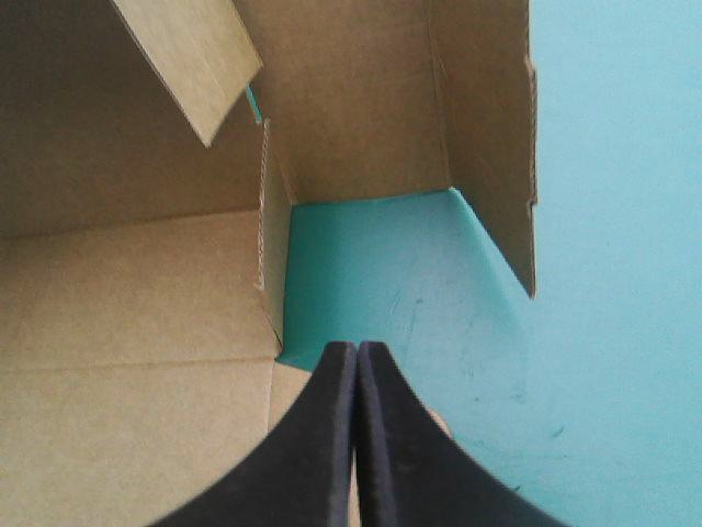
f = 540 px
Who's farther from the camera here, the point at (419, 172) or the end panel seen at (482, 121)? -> Probably the point at (419, 172).
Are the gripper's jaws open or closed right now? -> They look closed, or nearly so
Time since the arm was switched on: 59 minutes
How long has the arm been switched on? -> The arm has been switched on for 59 minutes.
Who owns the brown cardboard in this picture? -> Can't tell from the photo
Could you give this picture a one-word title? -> Cardboard
